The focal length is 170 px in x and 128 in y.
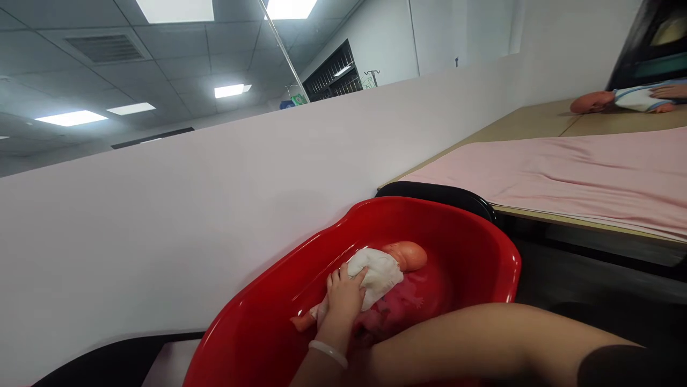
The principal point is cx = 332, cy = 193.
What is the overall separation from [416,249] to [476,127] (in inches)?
42.92

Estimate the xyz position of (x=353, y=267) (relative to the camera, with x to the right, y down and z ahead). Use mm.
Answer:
(60, 277, 480)

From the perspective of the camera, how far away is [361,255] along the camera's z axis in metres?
0.507

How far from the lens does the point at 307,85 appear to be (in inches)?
127.66

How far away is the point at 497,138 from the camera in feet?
3.685

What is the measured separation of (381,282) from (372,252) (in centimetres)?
10.2

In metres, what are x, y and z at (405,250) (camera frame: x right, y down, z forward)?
(0.225, 0.236, 0.525)

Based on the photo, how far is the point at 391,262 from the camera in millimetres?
502

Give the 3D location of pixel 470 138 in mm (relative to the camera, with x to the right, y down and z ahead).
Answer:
(846, -445, 1048)

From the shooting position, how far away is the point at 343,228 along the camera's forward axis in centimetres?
63.2

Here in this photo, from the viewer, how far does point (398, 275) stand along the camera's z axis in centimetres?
50.1

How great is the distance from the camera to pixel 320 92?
3200 mm

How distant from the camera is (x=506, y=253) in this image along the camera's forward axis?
0.365 meters

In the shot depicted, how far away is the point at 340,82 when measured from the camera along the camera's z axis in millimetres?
2694
